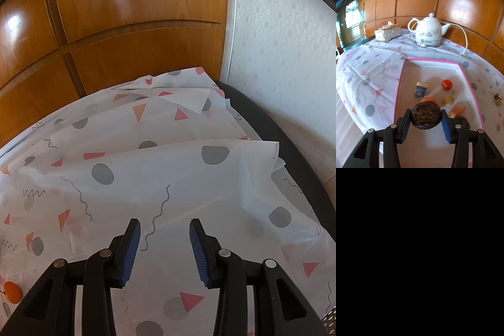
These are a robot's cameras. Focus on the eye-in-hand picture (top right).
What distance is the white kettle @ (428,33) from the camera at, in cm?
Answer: 33.9 cm
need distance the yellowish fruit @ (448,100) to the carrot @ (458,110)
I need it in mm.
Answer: 33 mm
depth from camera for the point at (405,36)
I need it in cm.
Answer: 49.6 cm
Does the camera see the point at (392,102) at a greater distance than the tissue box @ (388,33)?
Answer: No
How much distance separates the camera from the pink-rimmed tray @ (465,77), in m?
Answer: 0.217 m
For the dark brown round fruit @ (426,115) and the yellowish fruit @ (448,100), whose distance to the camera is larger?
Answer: The yellowish fruit
